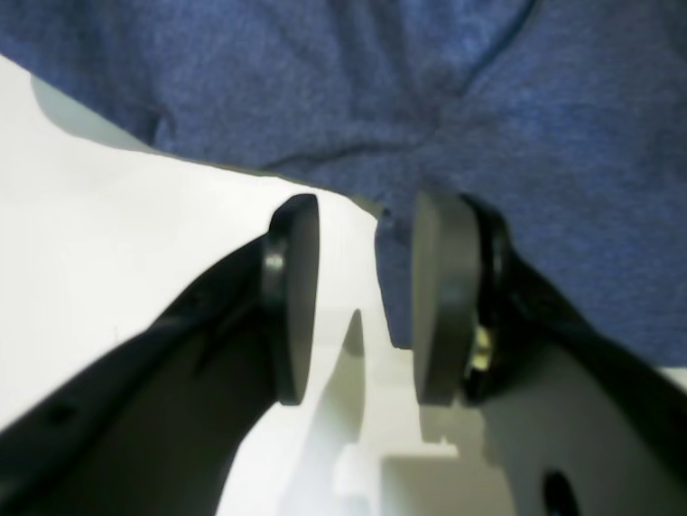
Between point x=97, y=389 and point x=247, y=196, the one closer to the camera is point x=97, y=389.
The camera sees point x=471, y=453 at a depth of 17.9 cm.
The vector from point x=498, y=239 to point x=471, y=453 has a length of 12.0 cm.
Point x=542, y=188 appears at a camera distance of 17.9 cm.
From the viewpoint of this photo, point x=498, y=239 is 8.8 cm away.
